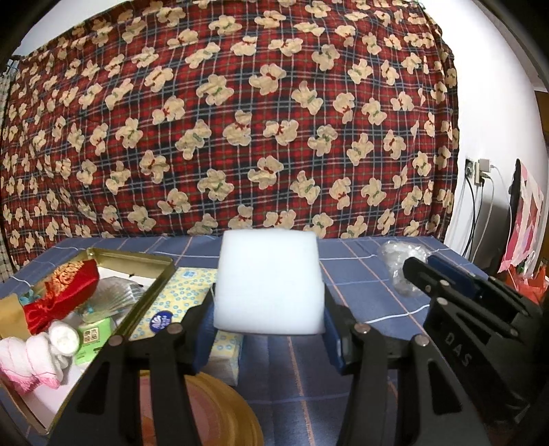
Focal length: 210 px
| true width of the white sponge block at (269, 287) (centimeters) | 5.3 |
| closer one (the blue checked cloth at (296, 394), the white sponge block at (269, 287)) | white sponge block |
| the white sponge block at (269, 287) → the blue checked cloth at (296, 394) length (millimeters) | 122 |
